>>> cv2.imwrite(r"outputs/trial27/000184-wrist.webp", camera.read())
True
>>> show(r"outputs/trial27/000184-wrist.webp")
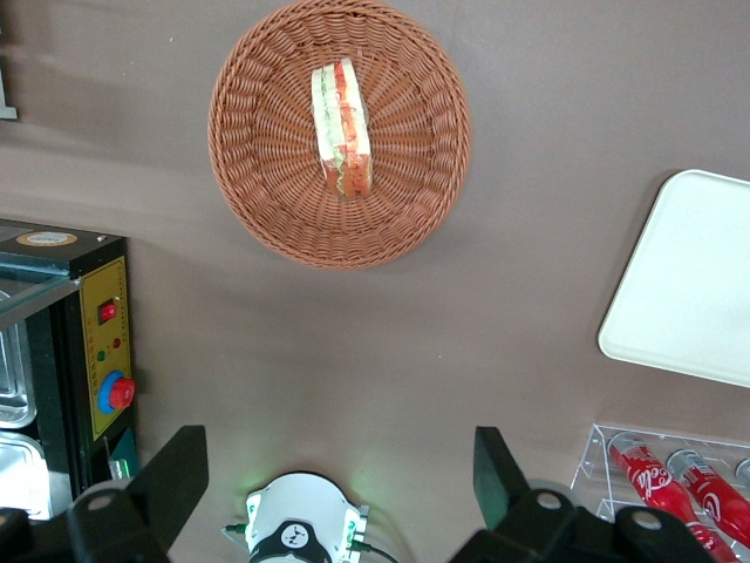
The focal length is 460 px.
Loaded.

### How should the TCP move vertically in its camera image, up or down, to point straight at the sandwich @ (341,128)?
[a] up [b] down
a

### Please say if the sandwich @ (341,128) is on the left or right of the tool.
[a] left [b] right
a

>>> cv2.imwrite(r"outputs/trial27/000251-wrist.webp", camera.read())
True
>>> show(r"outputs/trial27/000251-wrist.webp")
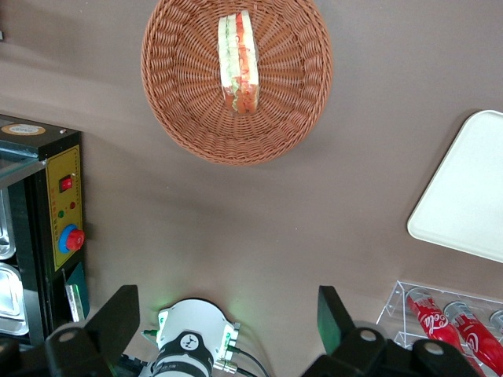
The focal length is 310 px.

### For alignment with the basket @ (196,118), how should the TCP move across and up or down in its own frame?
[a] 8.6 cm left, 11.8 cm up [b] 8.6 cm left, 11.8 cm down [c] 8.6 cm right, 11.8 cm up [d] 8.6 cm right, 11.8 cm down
a

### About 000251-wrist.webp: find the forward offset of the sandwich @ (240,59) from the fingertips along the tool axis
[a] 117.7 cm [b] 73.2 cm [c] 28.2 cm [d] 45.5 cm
c

